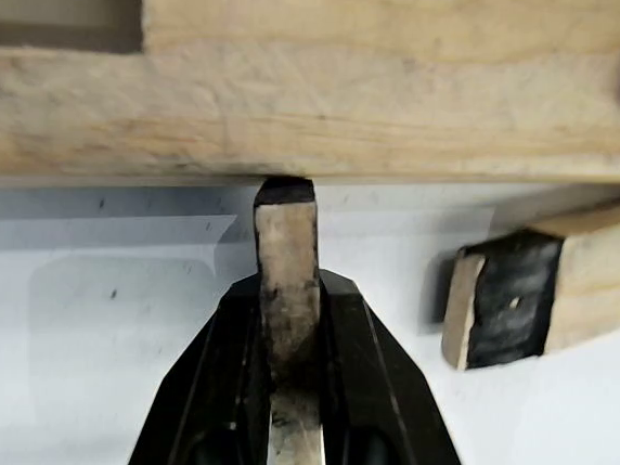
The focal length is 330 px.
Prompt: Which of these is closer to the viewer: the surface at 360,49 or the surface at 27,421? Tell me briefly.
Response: That would be the surface at 360,49.

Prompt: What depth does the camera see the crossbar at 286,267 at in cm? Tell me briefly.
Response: I'd estimate 6.6 centimeters.

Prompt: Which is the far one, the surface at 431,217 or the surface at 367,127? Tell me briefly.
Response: I think the surface at 431,217.

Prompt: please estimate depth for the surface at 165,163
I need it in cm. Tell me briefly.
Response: About 6.2 centimeters from the camera.

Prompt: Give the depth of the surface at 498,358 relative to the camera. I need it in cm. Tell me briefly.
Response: Somewhere near 10.7 centimeters.

